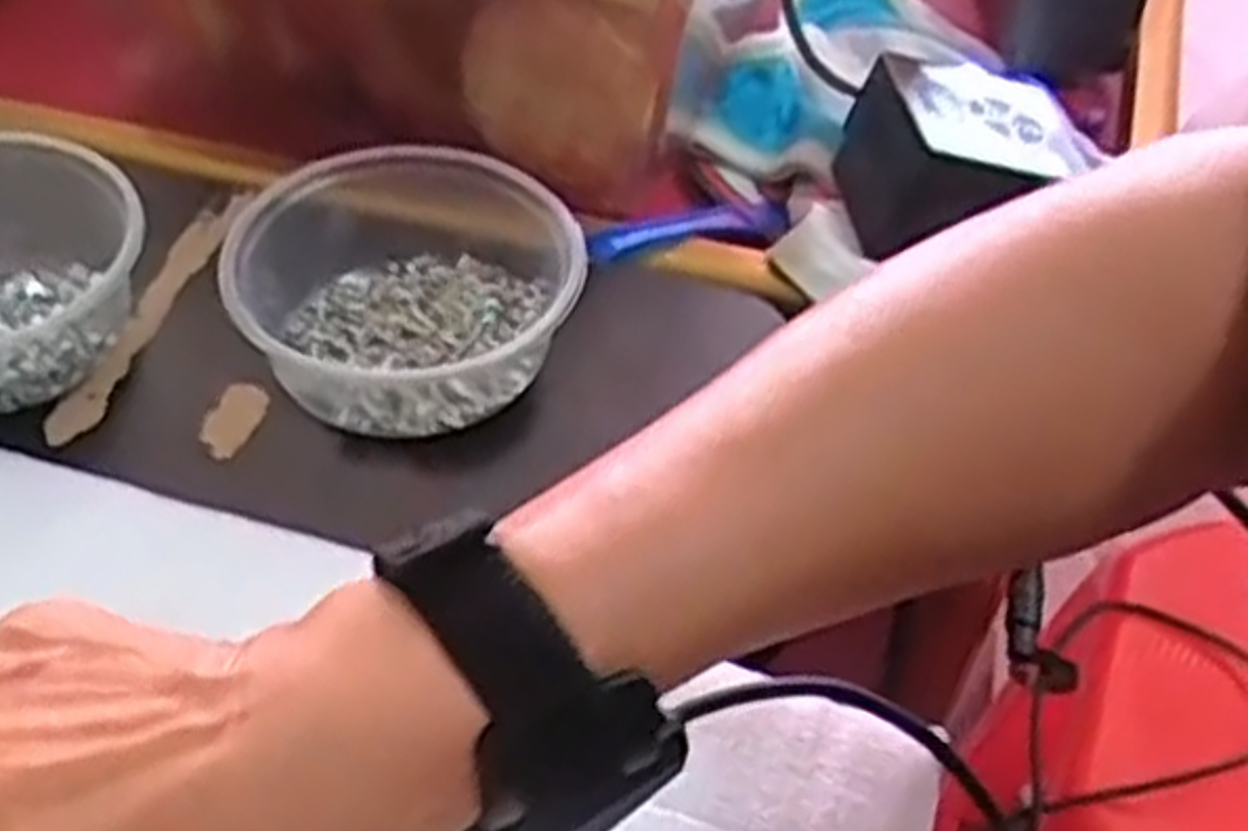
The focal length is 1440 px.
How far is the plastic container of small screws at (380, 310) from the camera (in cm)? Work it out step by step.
Edges: (216, 279), (587, 279)
Real size ~ 12.2 cm
Size in the image = 587 - 216 = 371 px
Distance from the camera = focal length * real size / size in the image = 1440 * 12.2 / 371 = 47.4 cm
